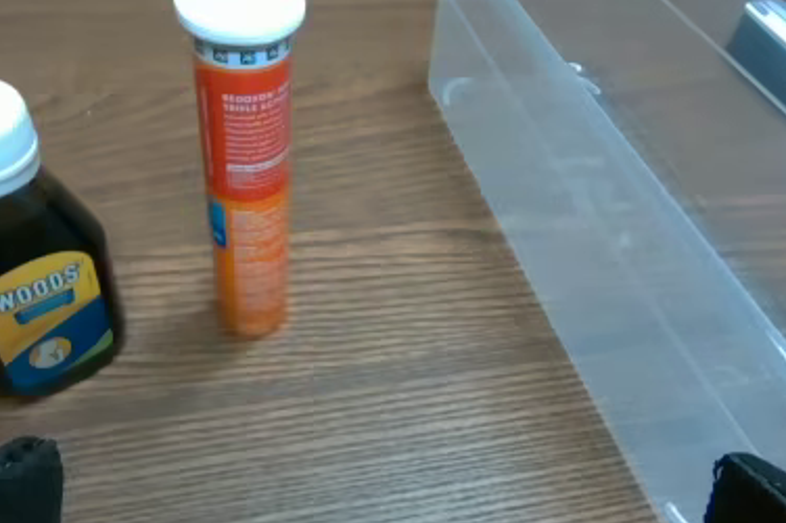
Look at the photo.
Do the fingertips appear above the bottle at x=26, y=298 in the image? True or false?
False.
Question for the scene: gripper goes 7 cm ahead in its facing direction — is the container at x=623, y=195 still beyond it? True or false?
true
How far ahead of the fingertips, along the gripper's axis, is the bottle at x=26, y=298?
Approximately 10.3 cm.
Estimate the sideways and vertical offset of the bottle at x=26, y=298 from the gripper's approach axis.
10.7 cm to the left, 3.3 cm down.
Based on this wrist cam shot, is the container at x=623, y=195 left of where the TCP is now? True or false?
false
